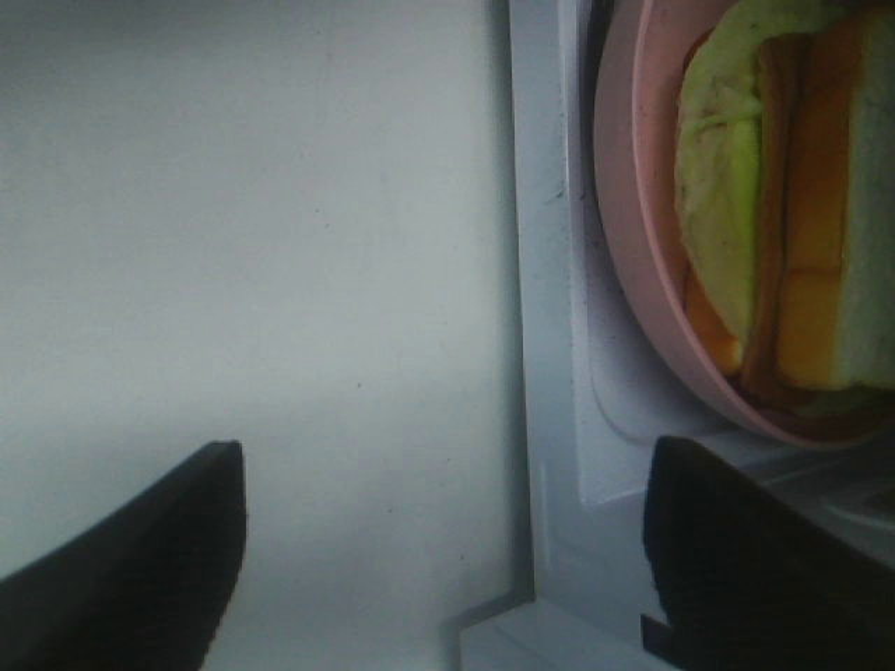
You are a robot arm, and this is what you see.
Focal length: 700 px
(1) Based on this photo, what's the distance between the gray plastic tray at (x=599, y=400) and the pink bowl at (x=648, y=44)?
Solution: The distance is about 12.3 cm.
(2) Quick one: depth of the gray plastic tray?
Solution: Roughly 24.8 cm from the viewpoint.
